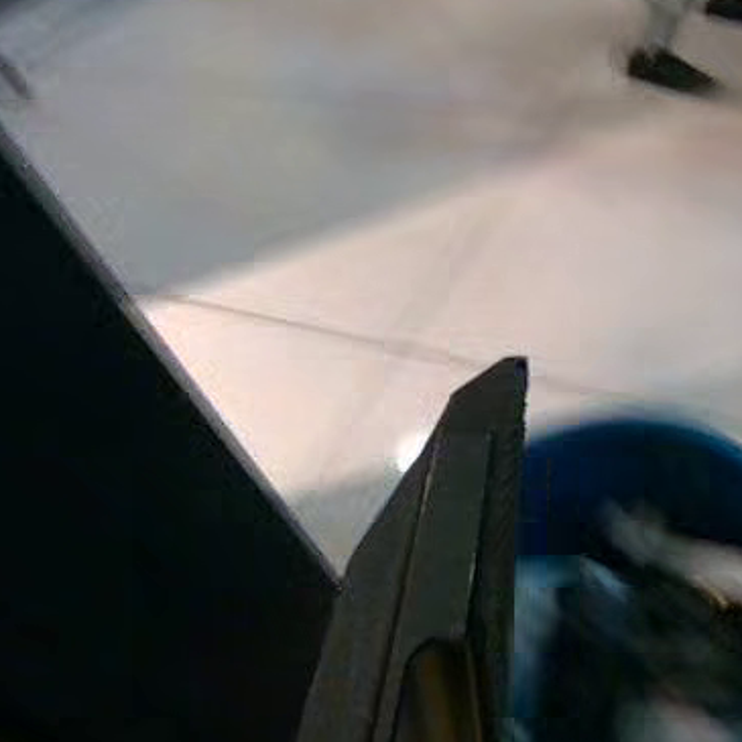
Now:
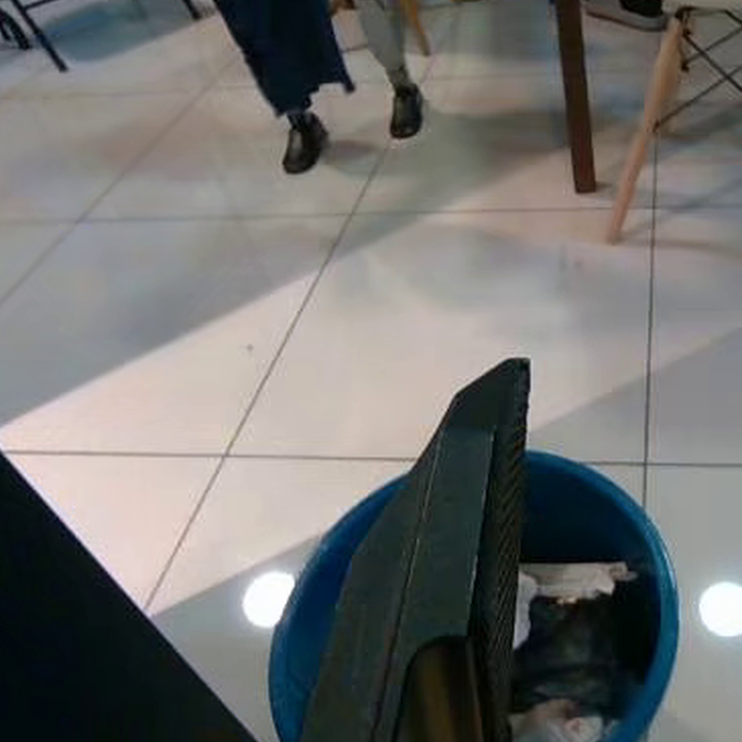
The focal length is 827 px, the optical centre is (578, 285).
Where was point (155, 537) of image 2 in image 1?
[328, 412]
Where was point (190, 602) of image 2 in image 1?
[349, 482]
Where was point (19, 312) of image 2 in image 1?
[244, 174]
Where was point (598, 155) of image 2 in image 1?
out of view
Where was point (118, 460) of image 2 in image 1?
[307, 331]
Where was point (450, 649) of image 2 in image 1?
on the gripper
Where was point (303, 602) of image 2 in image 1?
hidden
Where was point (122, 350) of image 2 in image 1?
[326, 225]
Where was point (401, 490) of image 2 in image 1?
on the gripper
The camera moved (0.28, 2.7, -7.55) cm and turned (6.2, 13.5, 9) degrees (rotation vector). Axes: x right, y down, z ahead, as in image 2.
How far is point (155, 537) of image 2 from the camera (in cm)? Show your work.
In image 1: (328, 412)
Lens distortion: small
Corrected for the turn = (328, 412) rotated by (-6.2, -13.5, -9) degrees = (119, 584)
Shift in y = 584 - 537 = 47 px
Pixels from centre = 584 - 285 = 299 px
Depth = (focal length * move down - pixels from centre * move ahead) / shift = (827 * 2.7 - 299 * (-7.55)) / 47 = (2232.9 - (-2257.45)) / 47 = 4490.35 / 47 = 95.5 cm
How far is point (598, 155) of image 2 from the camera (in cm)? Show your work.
In image 1: out of view, so can't triangulate
Estimated depth ≈ 150.9 cm
